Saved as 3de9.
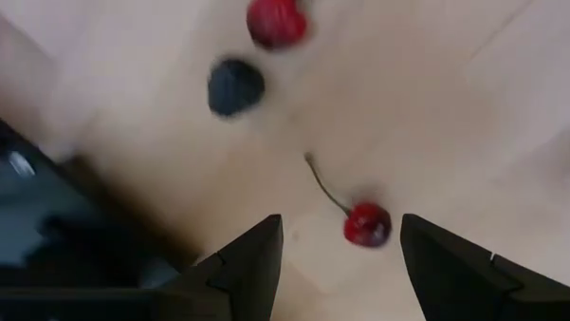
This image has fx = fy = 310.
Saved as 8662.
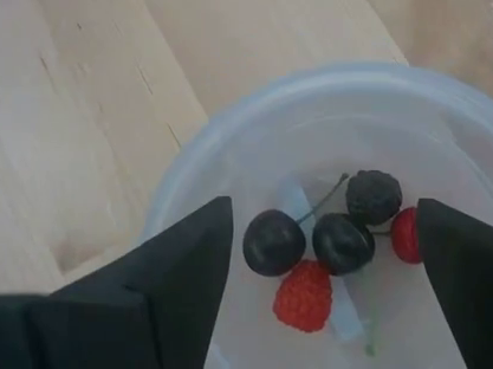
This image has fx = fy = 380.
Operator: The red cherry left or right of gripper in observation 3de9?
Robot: right
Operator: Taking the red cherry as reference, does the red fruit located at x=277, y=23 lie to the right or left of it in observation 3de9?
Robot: left
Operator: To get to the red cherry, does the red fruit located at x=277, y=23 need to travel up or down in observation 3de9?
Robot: down
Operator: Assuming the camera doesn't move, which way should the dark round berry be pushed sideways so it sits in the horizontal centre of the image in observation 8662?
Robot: left
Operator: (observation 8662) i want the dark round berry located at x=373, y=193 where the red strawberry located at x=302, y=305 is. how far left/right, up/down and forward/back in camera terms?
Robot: 0.028 m to the left; 0.043 m down; 0.005 m back
